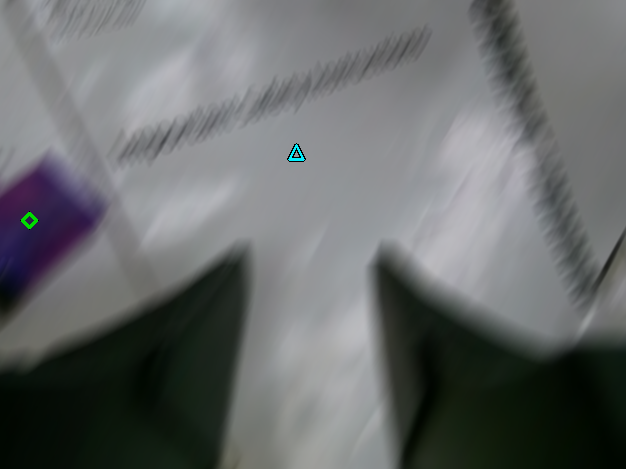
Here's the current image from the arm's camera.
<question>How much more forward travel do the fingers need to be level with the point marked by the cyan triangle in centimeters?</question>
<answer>approximately 6.3 centimetres</answer>
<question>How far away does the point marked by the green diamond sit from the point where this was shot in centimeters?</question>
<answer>approximately 14.1 centimetres</answer>
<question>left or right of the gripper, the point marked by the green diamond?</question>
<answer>left</answer>
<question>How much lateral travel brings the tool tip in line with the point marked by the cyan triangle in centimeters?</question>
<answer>left 0.5 centimetres</answer>
